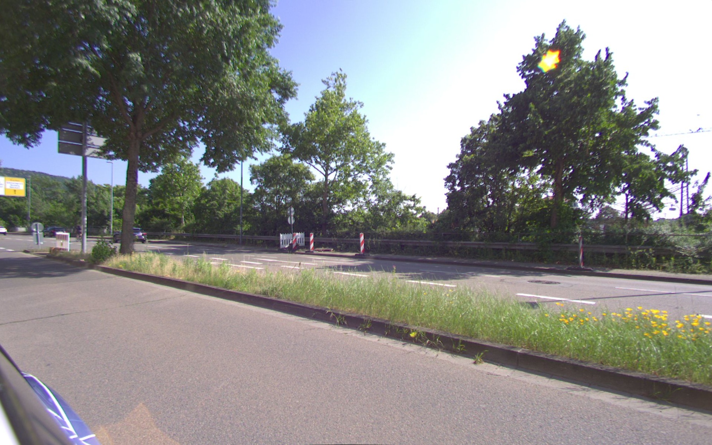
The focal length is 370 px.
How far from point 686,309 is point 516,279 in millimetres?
5107

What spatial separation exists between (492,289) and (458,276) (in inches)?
122

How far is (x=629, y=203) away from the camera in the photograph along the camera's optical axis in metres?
15.1

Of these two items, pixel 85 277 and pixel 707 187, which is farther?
pixel 707 187

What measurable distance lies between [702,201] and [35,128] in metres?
29.1

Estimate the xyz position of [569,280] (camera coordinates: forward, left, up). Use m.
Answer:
(11.59, -6.87, -1.81)

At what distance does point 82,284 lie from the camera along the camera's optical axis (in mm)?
9774

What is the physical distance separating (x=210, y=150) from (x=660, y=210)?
19971 millimetres

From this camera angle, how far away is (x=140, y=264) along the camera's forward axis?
1145 cm

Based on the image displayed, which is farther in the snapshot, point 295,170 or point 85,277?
point 295,170

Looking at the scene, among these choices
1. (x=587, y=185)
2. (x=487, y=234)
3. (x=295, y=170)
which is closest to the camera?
(x=587, y=185)

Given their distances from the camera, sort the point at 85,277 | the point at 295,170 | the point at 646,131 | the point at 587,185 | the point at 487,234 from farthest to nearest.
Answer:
the point at 295,170
the point at 487,234
the point at 587,185
the point at 646,131
the point at 85,277

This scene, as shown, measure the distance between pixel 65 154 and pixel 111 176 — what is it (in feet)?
129

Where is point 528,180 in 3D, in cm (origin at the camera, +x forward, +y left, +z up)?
(2090, -1007, 226)

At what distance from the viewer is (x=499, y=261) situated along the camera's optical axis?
16819mm

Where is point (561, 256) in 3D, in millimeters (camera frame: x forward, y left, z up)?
(15791, -9018, -1480)

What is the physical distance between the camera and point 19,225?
73604mm

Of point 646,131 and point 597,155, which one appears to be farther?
point 597,155

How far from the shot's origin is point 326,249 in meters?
25.0

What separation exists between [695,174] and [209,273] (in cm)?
1826

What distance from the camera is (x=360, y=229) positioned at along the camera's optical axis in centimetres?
2472

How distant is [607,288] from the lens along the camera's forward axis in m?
9.66

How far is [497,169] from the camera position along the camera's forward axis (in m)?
20.9
